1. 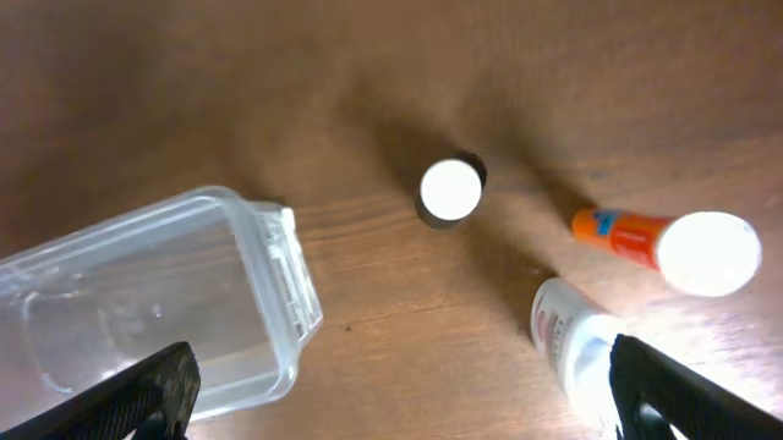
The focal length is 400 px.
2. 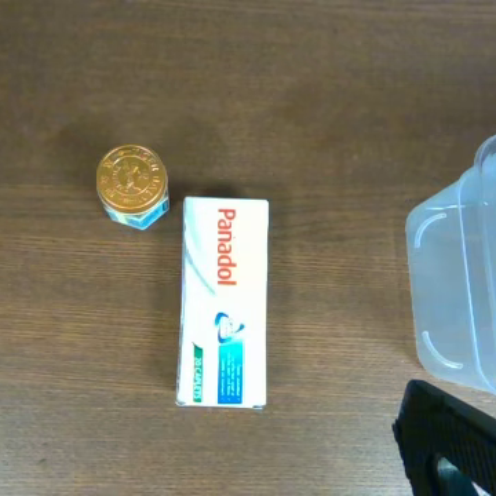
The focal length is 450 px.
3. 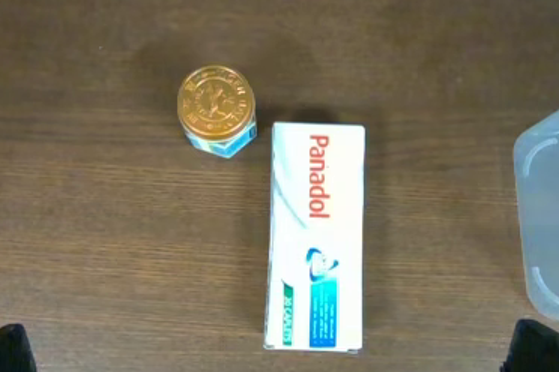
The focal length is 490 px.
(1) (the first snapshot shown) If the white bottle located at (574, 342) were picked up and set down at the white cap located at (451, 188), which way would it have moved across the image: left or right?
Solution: left
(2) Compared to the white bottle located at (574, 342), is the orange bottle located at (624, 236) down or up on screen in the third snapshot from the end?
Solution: up
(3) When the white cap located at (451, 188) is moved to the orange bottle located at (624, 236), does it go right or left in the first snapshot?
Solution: right
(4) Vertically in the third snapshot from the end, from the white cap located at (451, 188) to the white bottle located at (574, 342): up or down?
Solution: down
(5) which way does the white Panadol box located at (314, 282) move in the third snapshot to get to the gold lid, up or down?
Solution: up
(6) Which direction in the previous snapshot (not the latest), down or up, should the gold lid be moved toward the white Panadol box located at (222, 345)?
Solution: down
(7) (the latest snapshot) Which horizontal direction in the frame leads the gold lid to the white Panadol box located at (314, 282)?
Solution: right
